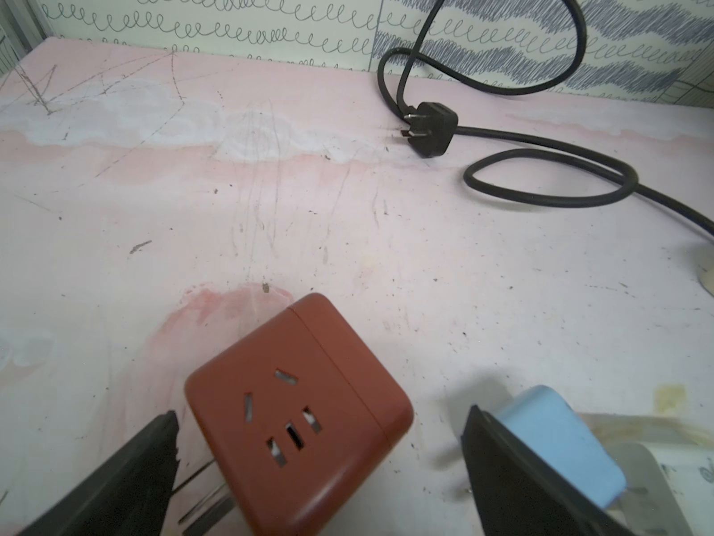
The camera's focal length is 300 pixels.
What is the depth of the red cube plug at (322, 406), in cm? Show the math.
True span ≈ 5.5 cm
Endpoints: (223, 475), (382, 366)
Span in the image = sqrt((382 - 223)^2 + (475 - 366)^2) = 193 px
Depth = focal length * true span / span in the image = 300 * 5.5 / 193 = 8.5 cm
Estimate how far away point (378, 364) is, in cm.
10.3
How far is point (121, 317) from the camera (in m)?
0.160
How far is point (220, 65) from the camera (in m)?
0.322
